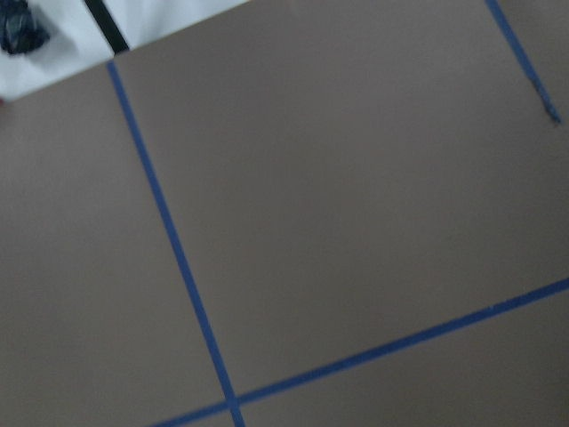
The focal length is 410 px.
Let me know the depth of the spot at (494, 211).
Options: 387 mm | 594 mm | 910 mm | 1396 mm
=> 387 mm
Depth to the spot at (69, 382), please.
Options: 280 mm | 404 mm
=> 404 mm
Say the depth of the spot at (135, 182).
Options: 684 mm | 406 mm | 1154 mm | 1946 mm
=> 406 mm
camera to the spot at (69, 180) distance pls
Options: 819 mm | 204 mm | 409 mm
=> 409 mm
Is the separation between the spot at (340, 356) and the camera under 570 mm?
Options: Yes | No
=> Yes
